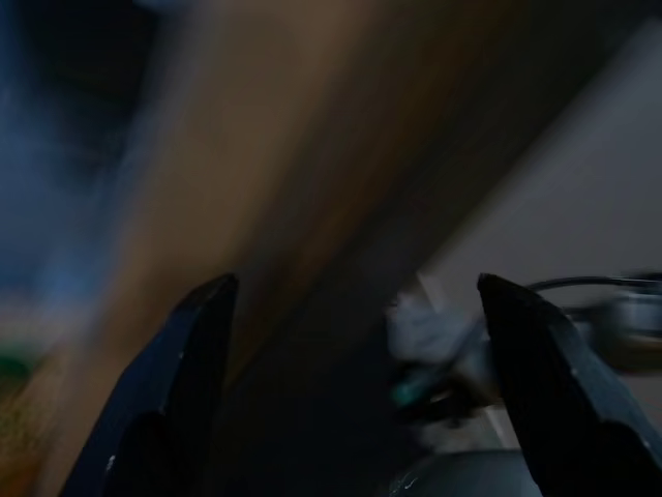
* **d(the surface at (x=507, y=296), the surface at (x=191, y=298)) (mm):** 71
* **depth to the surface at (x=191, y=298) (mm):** 92
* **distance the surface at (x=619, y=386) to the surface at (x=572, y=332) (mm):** 12
